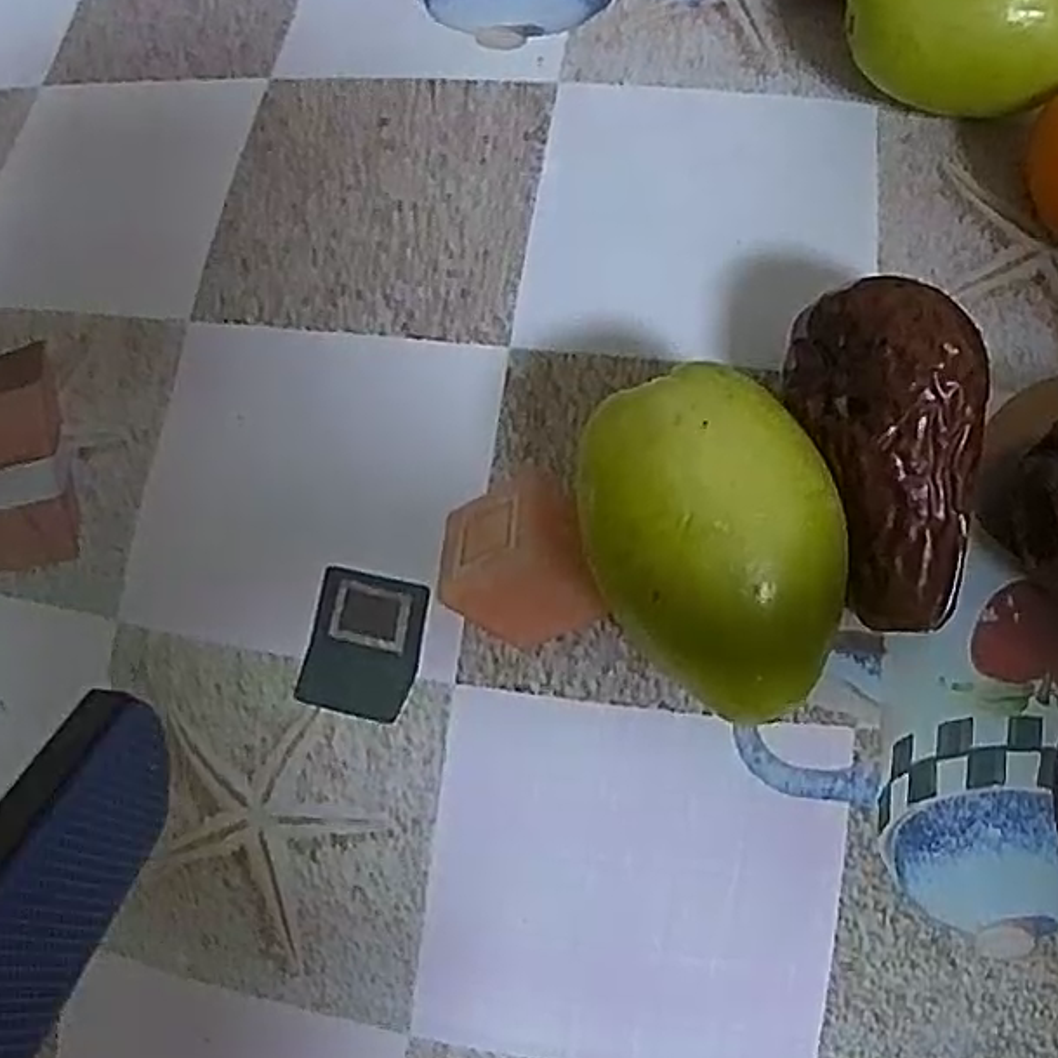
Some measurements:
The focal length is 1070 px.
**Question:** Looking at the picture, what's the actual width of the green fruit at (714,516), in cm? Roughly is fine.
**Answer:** 4 cm

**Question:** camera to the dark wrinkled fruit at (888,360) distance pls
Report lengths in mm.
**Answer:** 158 mm

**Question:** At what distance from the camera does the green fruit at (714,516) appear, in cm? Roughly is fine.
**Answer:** 14 cm

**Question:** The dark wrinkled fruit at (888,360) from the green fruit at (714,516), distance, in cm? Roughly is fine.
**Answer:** 4 cm

